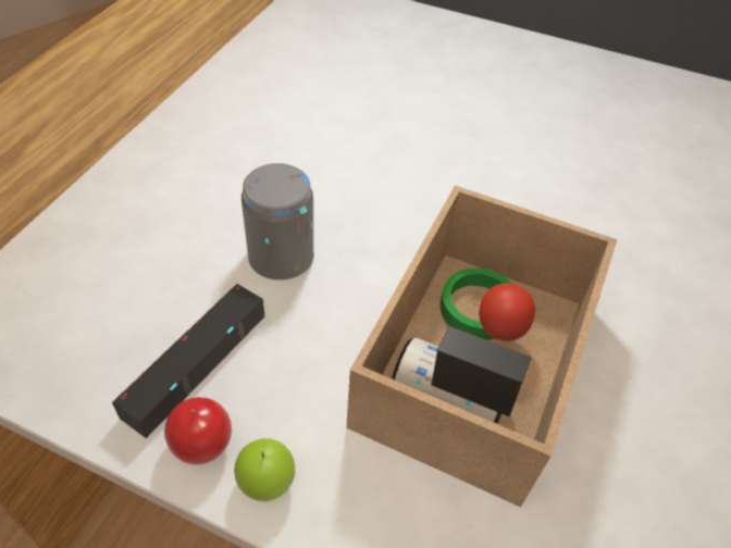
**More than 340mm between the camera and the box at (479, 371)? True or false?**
true

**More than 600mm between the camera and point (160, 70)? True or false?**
true

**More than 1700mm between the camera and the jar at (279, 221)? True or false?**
false

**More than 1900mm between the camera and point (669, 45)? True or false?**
false

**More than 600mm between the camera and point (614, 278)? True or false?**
true

